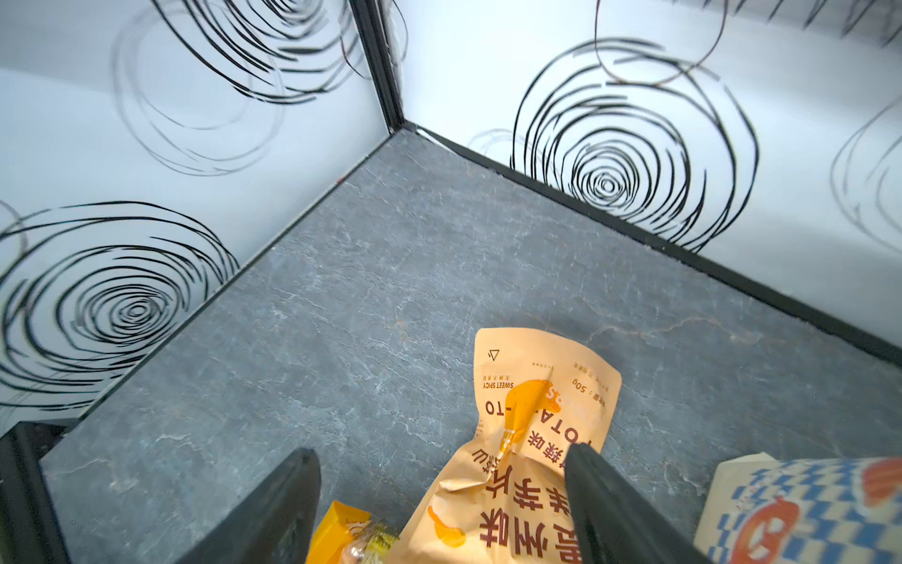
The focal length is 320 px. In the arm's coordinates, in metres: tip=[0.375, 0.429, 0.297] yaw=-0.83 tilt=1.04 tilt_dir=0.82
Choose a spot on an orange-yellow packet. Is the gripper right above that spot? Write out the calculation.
Orange-yellow packet: at (493, 512)
Where the gripper would land: (469, 483)
Error right in the image: about 0.020 m
Error up in the image: about -0.020 m
Image right, in the arm's axes = (cos(yaw), sin(yaw)) = (cos(-0.83), sin(-0.83)) = (0.675, -0.738)
Image up, in the arm's axes = (-sin(yaw), cos(yaw)) = (0.738, 0.675)
Move = error right * image right + error up * image up = 0.020 * (0.675, -0.738) + (-0.020) * (0.738, 0.675) = (-0.001, -0.028) m
New position = tip + move = (0.375, 0.429) + (-0.001, -0.028) = (0.374, 0.401) m
Length of the move = sqrt((-0.001)^2 + (-0.028)^2) = 0.028 m
Lined up (within 0.02 m)? 0.028 >= 0.02, so no
